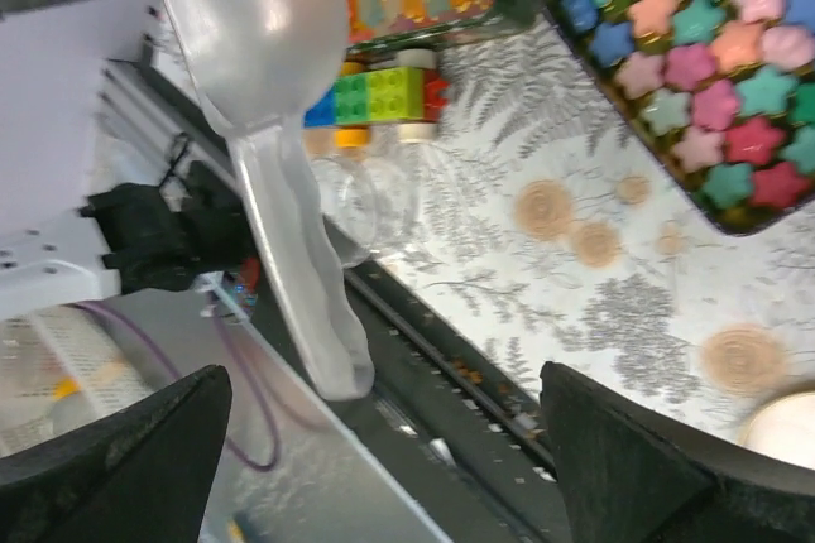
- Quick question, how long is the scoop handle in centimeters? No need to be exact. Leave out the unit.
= 11
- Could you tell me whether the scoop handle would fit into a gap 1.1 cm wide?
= nope
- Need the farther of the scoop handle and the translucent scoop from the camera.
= scoop handle
